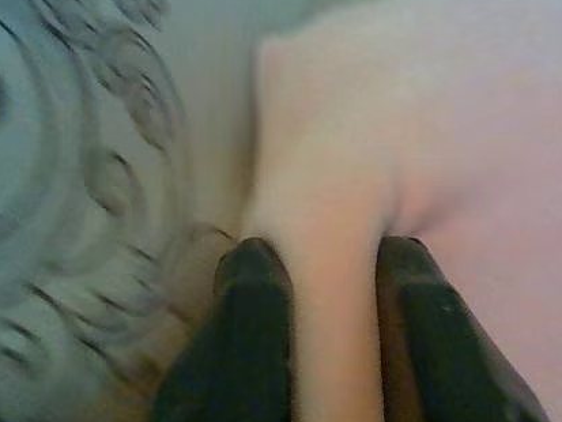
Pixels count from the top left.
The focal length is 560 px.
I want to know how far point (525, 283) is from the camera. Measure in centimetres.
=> approx. 9.9 centimetres
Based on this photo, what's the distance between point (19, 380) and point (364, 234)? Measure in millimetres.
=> approx. 58 millimetres
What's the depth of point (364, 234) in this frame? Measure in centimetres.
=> approx. 9.0 centimetres
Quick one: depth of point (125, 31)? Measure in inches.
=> approx. 4.4 inches
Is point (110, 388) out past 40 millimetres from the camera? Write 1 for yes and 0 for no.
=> 1
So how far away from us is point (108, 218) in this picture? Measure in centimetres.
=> approx. 9.9 centimetres
